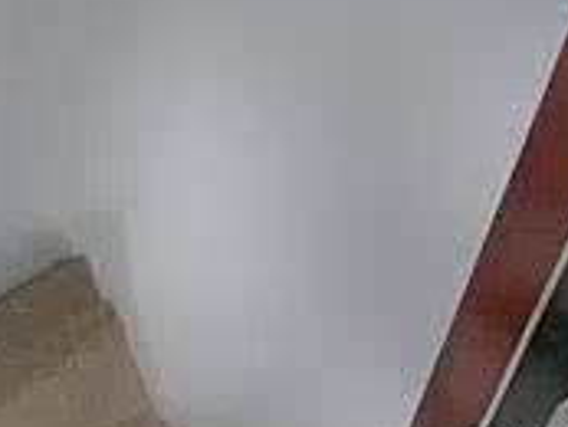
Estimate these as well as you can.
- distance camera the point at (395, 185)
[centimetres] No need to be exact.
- 47 centimetres
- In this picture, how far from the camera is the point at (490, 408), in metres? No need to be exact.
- 3.55 metres
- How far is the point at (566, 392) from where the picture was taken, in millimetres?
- 4456 millimetres
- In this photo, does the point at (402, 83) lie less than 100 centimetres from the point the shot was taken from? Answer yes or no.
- yes
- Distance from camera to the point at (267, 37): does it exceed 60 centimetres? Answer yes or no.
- no
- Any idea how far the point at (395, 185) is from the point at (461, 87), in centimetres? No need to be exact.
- 7 centimetres
